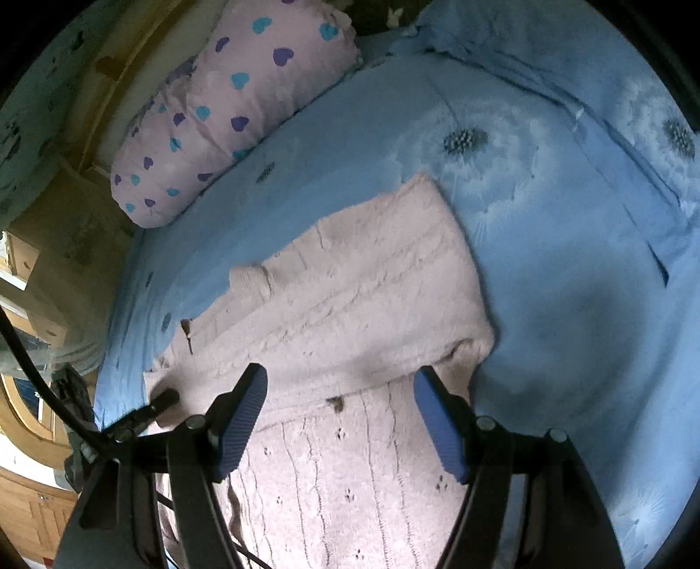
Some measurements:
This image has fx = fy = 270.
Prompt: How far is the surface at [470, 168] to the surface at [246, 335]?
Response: ~26.6 centimeters

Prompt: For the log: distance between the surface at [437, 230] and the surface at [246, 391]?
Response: ~16.0 centimeters

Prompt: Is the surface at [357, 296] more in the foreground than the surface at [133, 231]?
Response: yes

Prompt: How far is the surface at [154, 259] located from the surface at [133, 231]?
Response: ~67.5 centimeters

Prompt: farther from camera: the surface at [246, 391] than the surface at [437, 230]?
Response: no

